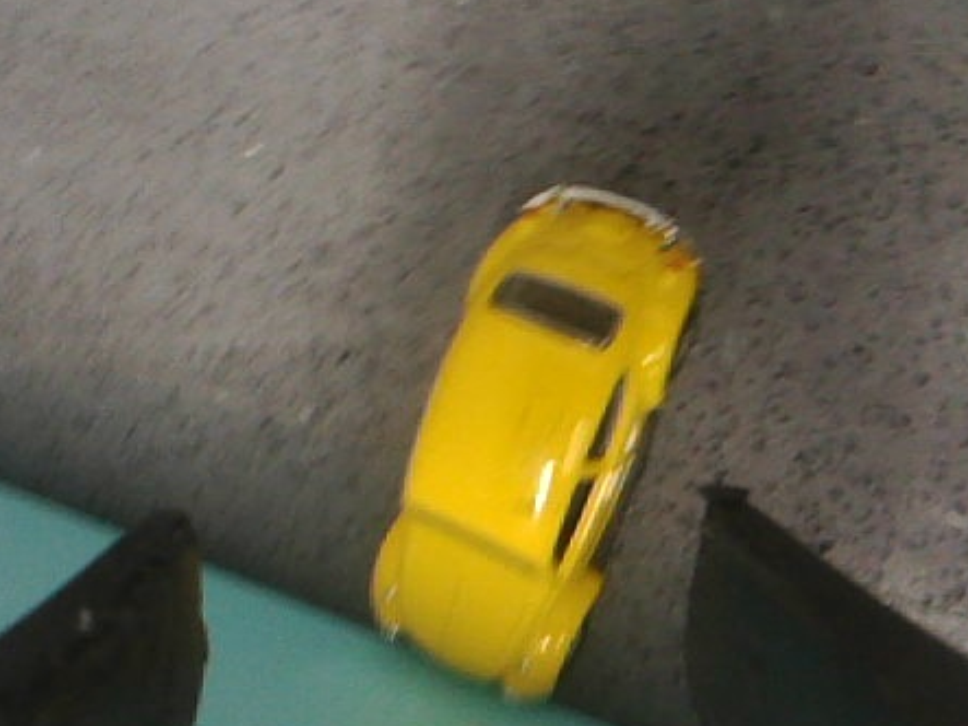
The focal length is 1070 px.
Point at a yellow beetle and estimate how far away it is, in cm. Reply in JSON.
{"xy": [558, 361], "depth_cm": 20.3}
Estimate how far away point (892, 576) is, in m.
0.21
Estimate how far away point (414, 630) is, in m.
0.23
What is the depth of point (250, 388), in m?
0.27
